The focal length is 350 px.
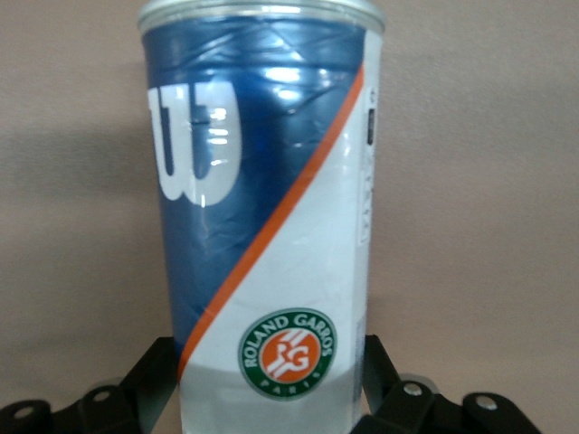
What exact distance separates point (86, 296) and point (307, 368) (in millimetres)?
118

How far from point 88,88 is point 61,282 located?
0.295ft

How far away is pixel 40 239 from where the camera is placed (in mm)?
158

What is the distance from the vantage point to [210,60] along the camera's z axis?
0.086 m

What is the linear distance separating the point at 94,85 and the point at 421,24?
137mm

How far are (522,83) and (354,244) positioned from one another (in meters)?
0.115

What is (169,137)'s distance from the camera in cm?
9.7

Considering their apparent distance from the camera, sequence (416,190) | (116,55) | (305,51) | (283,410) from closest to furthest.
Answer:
(305,51)
(283,410)
(116,55)
(416,190)

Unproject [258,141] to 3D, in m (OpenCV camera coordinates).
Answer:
(-0.009, -0.020, 0.091)

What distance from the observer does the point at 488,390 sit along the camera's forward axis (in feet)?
0.642

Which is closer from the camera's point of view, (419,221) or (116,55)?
(116,55)

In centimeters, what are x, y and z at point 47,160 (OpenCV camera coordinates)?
(-10.5, -2.5, 14.9)

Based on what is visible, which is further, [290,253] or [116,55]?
[116,55]

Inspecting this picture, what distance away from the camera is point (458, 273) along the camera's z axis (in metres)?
0.175

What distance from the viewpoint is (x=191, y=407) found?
0.388 ft

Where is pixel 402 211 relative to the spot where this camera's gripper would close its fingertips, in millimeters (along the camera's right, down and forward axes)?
(63, -63, 1)

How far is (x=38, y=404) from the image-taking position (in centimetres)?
10.2

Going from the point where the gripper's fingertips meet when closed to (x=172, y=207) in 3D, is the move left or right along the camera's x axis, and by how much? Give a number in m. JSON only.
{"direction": "left", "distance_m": 0.024}

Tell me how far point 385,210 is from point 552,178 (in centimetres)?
8.1

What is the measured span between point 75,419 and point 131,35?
0.137 m

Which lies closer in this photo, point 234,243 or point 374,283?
point 234,243

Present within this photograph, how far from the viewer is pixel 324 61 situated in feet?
0.291

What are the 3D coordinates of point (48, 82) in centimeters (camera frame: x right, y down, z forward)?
(-9.9, -5.5, 14.1)

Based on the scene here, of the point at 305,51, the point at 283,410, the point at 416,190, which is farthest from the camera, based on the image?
the point at 416,190

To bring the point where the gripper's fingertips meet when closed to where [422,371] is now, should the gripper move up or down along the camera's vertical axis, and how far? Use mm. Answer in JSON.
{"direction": "down", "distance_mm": 24}

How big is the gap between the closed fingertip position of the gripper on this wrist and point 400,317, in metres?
0.069

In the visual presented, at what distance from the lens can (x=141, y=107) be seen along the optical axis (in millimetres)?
146
